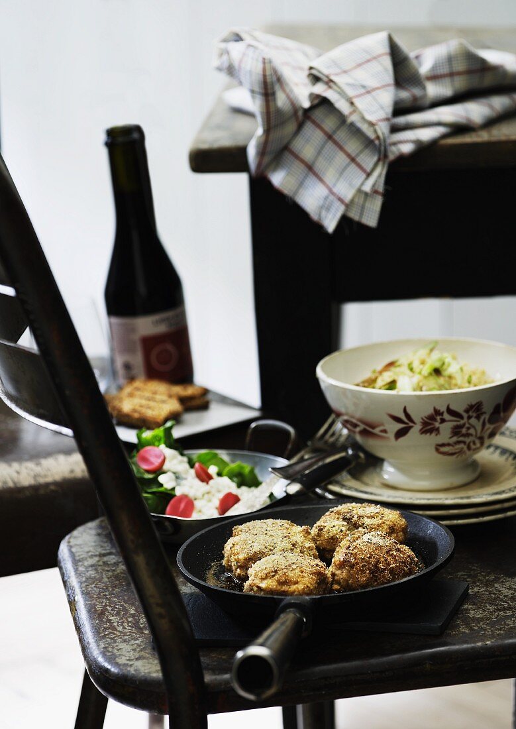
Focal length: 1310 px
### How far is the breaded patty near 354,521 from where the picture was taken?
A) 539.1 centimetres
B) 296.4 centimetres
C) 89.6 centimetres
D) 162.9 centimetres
C)

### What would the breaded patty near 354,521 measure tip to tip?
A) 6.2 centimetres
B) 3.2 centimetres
A)

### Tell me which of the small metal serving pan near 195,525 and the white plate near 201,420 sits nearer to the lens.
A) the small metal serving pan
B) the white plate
A)

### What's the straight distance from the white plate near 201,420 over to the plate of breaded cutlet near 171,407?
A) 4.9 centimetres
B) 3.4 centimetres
B)

